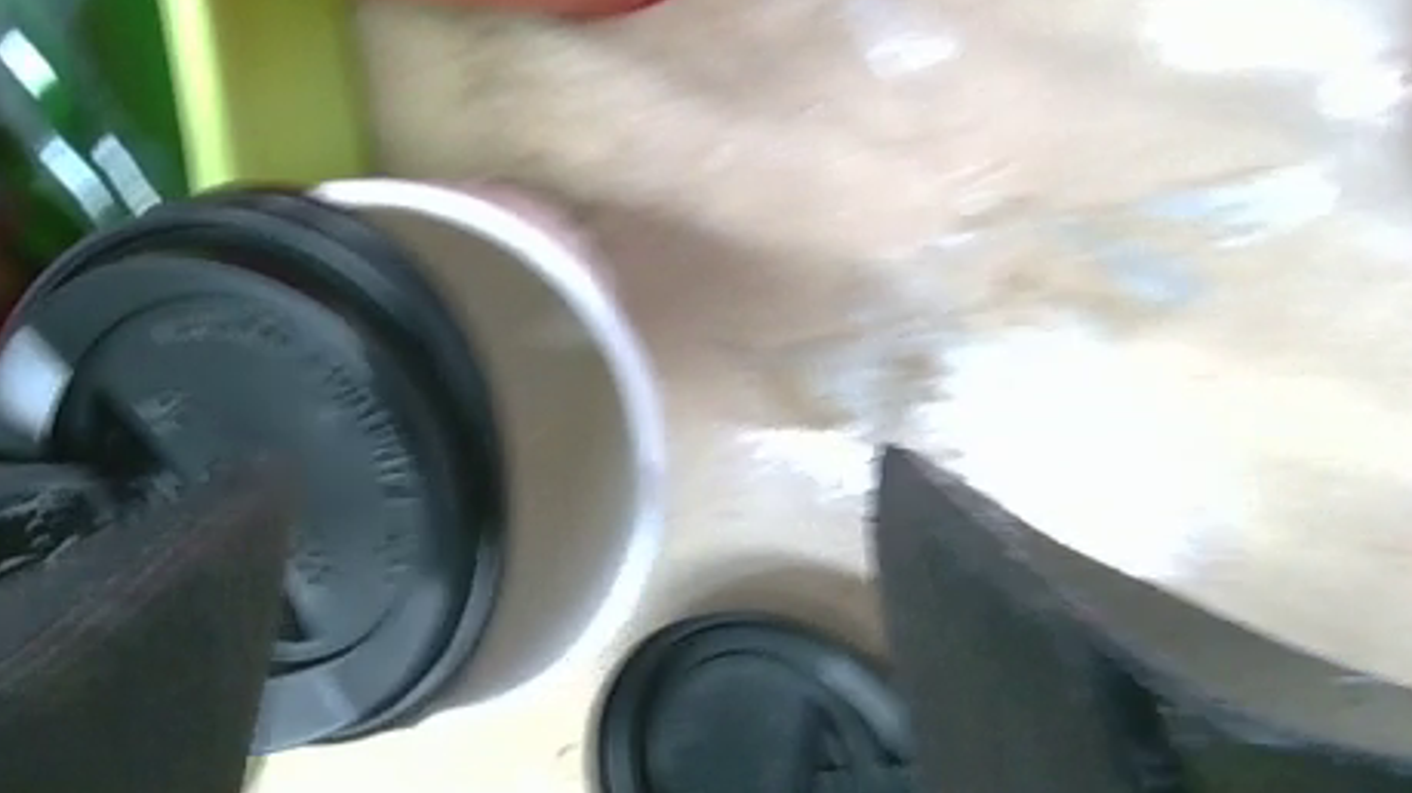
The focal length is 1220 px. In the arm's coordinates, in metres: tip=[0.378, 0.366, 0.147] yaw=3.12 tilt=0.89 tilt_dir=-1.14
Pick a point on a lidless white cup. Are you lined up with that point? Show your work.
Lidless white cup: at (576, 398)
Going straight down, the gripper lands at: (874, 359)
Error right in the picture ≈ -0.019 m
Error up in the picture ≈ 0.004 m
Picture right, in the arm's axes = (cos(yaw), sin(yaw)) = (cos(3.12), sin(3.12)) = (-1.000, 0.022)
Picture up, in the arm's axes = (-sin(yaw), cos(yaw)) = (-0.022, -1.000)
Move = error right × picture right + error up × picture up = -0.019 × (-1.000, 0.022) + 0.004 × (-0.022, -1.000) = (0.019, -0.004) m
Target = tip + move = (0.378, 0.366) + (0.019, -0.004) = (0.397, 0.362) m
Distance to move = √(0.019² + (-0.004)²) = 0.019 m
Lined up (within 0.02 m)? 0.019 < 0.02, so yes
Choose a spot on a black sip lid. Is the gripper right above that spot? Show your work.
Black sip lid: at (219, 330)
Going straight down, the gripper lands at: (874, 359)
Error right in the picture ≈ -0.056 m
Error up in the picture ≈ 0.016 m
Picture right, in the arm's axes = (cos(yaw), sin(yaw)) = (cos(3.12), sin(3.12)) = (-1.000, 0.022)
Picture up, in the arm's axes = (-sin(yaw), cos(yaw)) = (-0.022, -1.000)
Move = error right × picture right + error up × picture up = -0.056 × (-1.000, 0.022) + 0.016 × (-0.022, -1.000) = (0.056, -0.017) m
Target = tip + move = (0.378, 0.366) + (0.056, -0.017) = (0.434, 0.349) m
Distance to move = √(0.056² + (-0.017)²) = 0.059 m
Lined up (within 0.02 m)? 0.059 ≥ 0.02, so no
